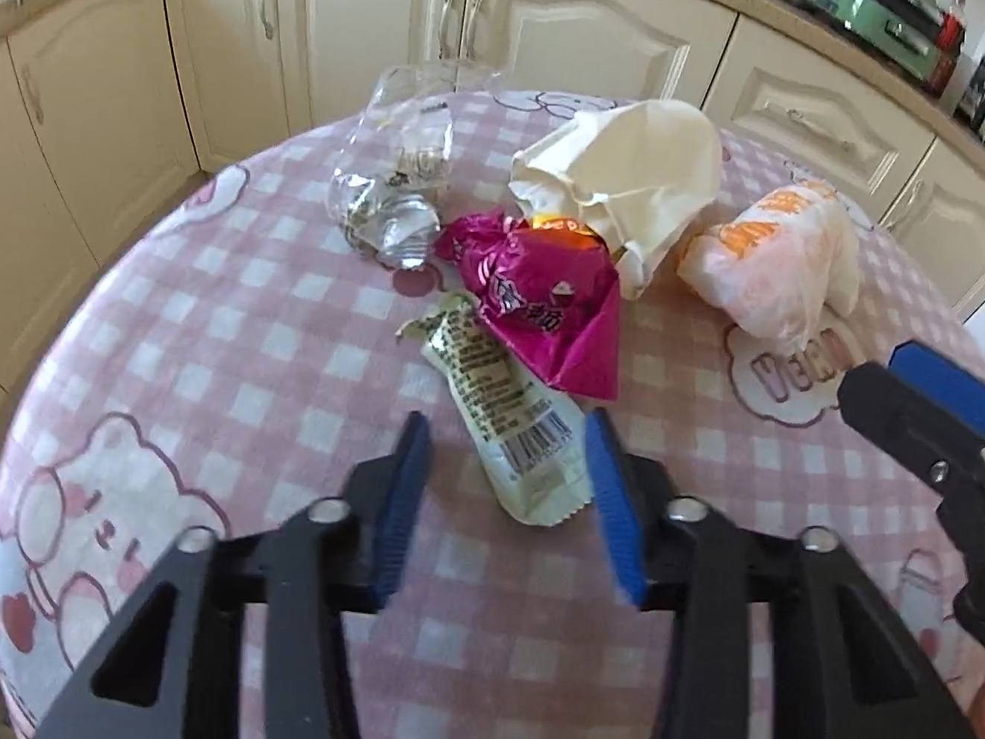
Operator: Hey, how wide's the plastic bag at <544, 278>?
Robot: around 4.1 cm
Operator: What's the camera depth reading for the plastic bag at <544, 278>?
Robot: around 12.6 cm
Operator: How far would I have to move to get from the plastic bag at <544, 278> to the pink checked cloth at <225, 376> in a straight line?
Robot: around 10.5 cm
